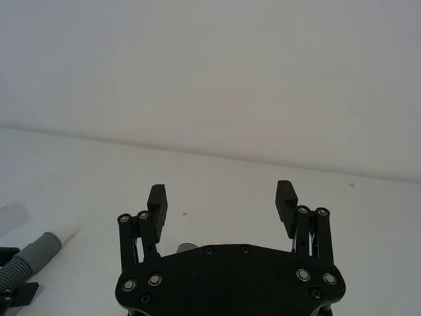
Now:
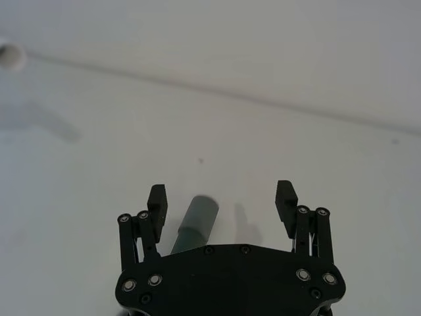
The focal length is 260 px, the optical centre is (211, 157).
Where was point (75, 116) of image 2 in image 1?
[64, 179]
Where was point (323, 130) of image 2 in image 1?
[289, 179]
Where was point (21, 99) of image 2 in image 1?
[13, 166]
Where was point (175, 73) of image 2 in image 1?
[156, 137]
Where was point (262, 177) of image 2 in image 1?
[238, 224]
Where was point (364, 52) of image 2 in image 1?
[311, 114]
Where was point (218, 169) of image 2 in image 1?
[198, 220]
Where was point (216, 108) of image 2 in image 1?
[194, 166]
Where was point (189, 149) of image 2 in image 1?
[171, 203]
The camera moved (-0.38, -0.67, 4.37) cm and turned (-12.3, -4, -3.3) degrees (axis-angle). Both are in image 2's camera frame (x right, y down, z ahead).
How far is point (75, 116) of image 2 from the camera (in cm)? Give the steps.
In image 1: (64, 179)
Lens distortion: small
With the camera's turn undone = (64, 179) rotated by (12.3, 4, 3.3) degrees = (87, 115)
Parallax in x = 87 − 75 = 12 px
Pixels from centre = 87 − 211 = -124 px
Depth = (focal length × move right − pixels from centre × move ahead) / parallax = (260 × (-0.38) − (-124) × 4.37) / 12 = (-98.8 − (-541.88)) / 12 = 443.08 / 12 = 36.9 cm
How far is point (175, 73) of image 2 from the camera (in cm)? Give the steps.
In image 1: (156, 137)
Lens distortion: small
With the camera's turn undone = (156, 137) rotated by (12.3, 4, 3.3) degrees = (176, 77)
Parallax in y = 77 − 73 = 4 px, too small to triangulate
Depth ≈ 43.0 cm
